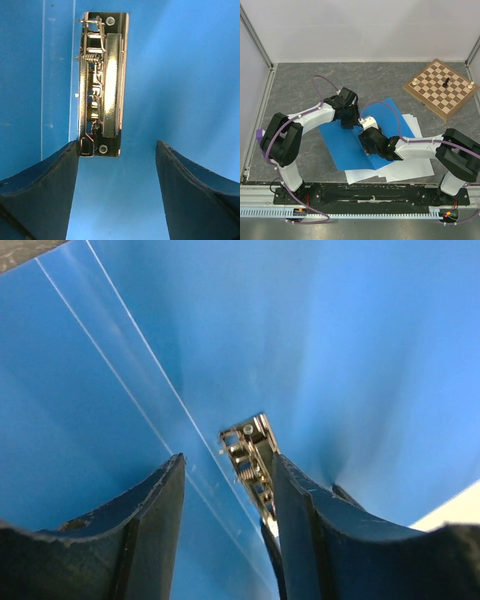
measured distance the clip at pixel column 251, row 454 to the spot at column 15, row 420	122 mm.
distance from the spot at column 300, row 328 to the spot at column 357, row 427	90 mm.
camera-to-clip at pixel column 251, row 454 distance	198 mm.
